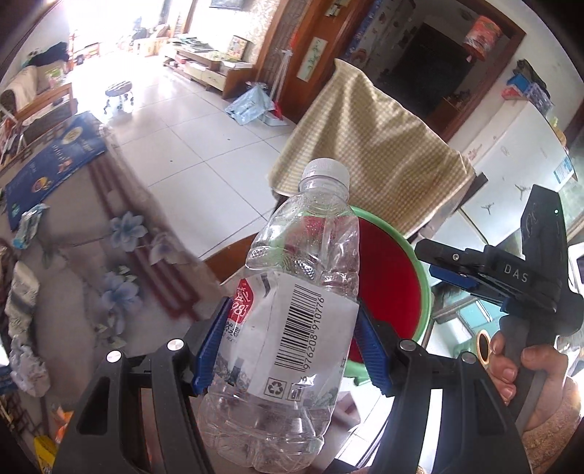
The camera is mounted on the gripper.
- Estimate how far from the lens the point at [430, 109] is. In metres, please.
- Approx. 2.491 metres
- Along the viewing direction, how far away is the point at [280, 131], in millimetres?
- Approx. 1894 millimetres
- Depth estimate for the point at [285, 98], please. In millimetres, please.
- Approx. 1924 millimetres
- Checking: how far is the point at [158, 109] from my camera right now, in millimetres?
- Approx. 1573 millimetres
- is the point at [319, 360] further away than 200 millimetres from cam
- No
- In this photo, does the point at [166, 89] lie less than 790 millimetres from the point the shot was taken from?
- No
